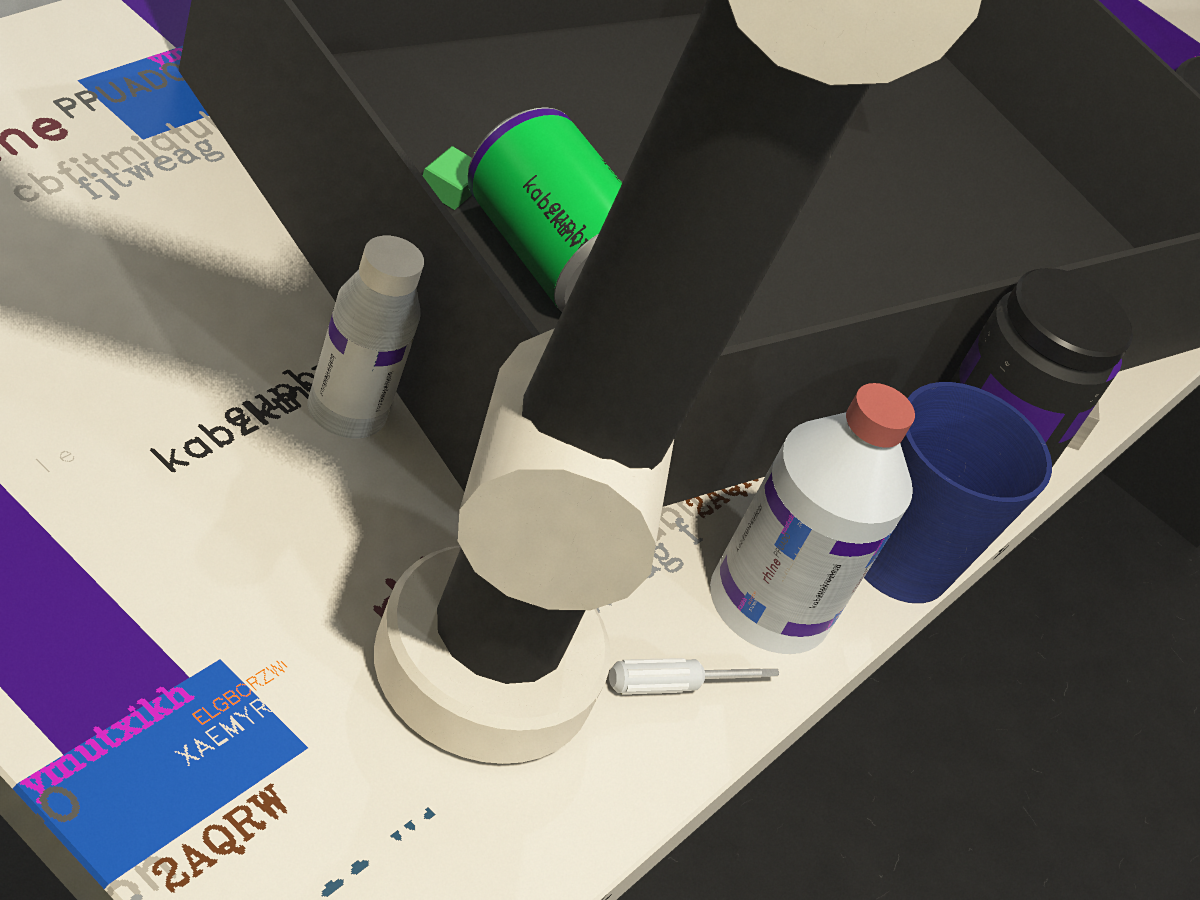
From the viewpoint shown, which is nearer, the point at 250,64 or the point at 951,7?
the point at 951,7

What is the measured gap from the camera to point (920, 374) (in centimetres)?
109.0

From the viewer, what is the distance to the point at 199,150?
1122mm

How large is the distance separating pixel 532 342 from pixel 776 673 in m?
0.240

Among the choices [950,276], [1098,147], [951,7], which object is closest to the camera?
[951,7]

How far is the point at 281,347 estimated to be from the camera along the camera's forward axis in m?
1.031

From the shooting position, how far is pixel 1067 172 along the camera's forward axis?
1.390 metres

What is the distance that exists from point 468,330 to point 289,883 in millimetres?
293

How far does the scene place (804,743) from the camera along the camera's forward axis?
2.115m

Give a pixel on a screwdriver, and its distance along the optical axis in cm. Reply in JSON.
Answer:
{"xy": [671, 675], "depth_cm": 93.7}

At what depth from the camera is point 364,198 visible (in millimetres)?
1017

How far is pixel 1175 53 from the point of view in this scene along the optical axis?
1587mm

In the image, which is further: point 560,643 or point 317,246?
point 317,246

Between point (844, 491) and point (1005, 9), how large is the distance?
624mm

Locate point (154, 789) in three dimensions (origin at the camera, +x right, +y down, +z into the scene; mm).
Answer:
(-192, 146, 823)

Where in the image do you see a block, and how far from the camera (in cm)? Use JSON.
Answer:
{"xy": [449, 177], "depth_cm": 114.3}

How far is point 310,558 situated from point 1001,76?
2.401ft

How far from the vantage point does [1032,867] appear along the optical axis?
6.867 ft

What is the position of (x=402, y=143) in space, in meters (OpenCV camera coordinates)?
(-0.122, -0.189, 1.180)
